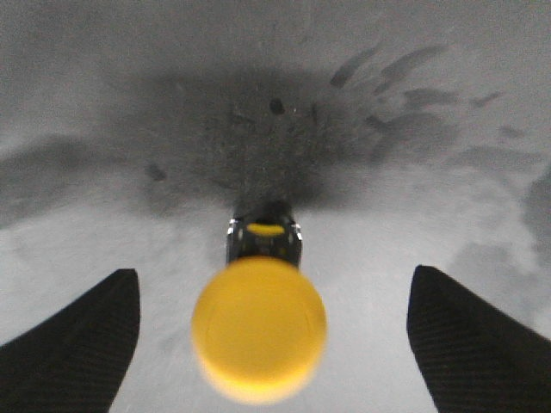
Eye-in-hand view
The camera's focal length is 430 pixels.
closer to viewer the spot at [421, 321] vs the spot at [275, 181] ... spot at [421, 321]
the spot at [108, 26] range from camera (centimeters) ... 17.6
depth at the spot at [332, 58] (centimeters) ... 18.1
